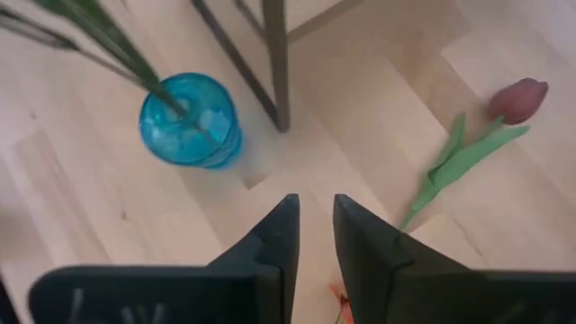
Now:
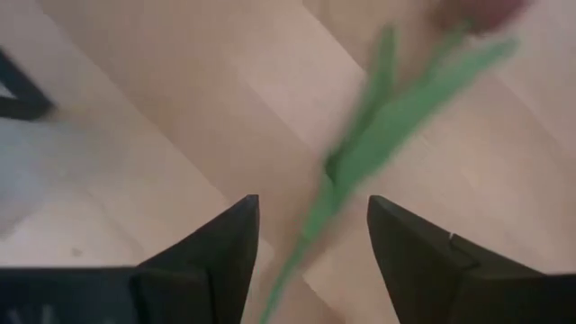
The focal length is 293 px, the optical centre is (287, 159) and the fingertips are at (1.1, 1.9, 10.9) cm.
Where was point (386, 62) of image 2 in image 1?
[460, 131]
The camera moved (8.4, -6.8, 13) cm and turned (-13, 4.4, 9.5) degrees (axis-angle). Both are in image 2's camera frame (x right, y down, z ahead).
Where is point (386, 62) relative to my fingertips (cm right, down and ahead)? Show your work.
Match in image 1: (460, 131)
Lens distortion: too large to triangulate
Depth ≈ 13.9 cm
Right of the camera = (x - centre x) · depth / focal length = (386 - 287) · 13.9 / 293 = 4.7 cm
Down from the camera = (y - centre y) · depth / focal length = (62 - 159) · 13.9 / 293 = -4.6 cm
Offset = (right, down, depth) - fingertips = (4.7, -4.6, 13.9) - (1.1, 1.9, 10.9) = (3.6, -6.5, 3.0) cm
Is that point where the fingertips would close? no
